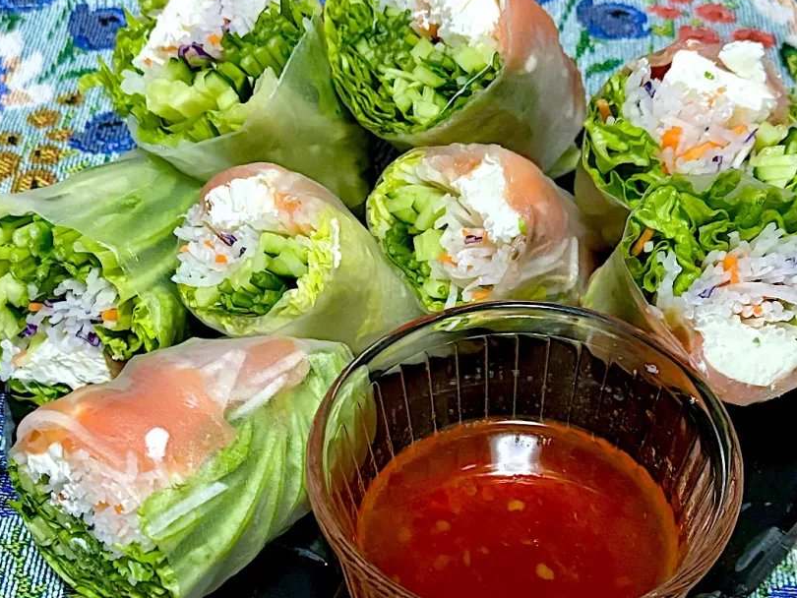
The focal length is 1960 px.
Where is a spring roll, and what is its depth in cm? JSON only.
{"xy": [171, 470], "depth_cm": 44.0}
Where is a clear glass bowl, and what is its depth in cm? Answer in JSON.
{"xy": [530, 389], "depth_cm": 46.7}
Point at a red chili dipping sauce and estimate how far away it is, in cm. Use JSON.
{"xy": [518, 521], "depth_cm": 44.1}
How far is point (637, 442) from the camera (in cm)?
45.9
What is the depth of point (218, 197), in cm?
46.8
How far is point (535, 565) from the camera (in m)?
0.432
